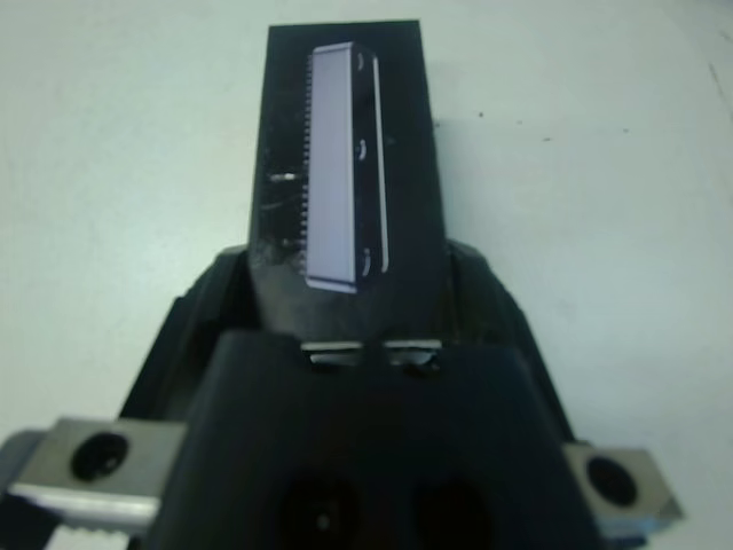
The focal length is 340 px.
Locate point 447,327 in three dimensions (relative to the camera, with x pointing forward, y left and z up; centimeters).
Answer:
(8.5, -2.5, -1.3)

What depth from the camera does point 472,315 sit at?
8.1cm

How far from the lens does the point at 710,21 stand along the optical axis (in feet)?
0.532

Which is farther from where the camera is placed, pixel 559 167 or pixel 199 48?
pixel 199 48

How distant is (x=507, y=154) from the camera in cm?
15.4

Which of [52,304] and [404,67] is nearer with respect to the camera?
[404,67]

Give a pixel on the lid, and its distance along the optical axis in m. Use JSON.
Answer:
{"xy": [345, 195], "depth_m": 0.097}

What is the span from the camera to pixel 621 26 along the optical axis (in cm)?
16.5

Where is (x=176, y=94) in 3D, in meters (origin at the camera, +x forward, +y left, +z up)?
(0.173, 0.087, 0.094)

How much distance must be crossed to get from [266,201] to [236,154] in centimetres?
7.9

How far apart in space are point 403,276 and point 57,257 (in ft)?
0.543

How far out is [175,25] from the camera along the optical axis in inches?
7.25

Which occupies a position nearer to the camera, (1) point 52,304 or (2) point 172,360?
(2) point 172,360

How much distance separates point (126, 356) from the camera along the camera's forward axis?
0.145 metres

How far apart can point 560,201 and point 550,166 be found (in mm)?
17

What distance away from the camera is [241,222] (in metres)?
0.155

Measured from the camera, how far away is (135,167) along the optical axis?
165 mm

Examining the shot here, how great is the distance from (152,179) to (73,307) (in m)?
0.069
